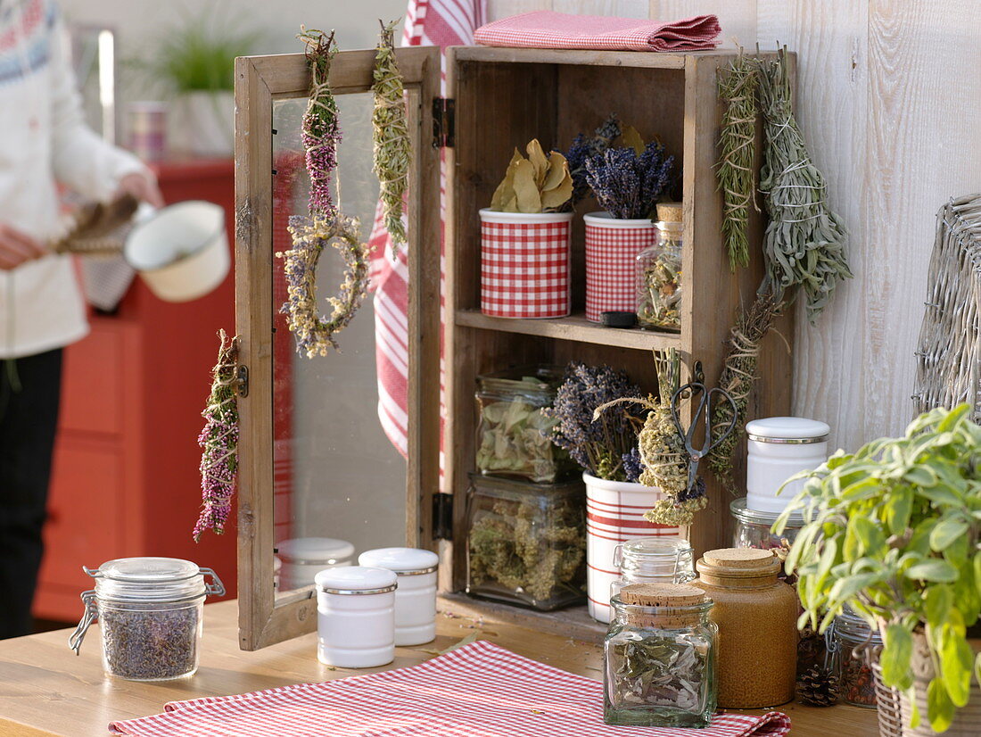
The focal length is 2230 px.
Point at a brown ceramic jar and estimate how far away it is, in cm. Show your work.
Location: (751, 626)
Edges: (737, 550), (764, 705)
Apparent span = sqrt((764 - 737)^2 + (705 - 550)^2) = 157 px
Real span: about 14.2 cm
Depth = focal length * real span / apparent span = 2230 * 14.2 / 157 = 201.7 cm
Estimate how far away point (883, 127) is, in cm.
215.9
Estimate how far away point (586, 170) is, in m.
2.292
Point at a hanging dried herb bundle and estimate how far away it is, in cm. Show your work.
Location: (795, 202)
Edges: (768, 59), (817, 316)
Apparent span = sqrt((817 - 768)^2 + (316 - 59)^2) = 262 px
Real span: about 25.3 cm
Depth = focal length * real span / apparent span = 2230 * 25.3 / 262 = 215.3 cm
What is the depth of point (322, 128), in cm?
210.6
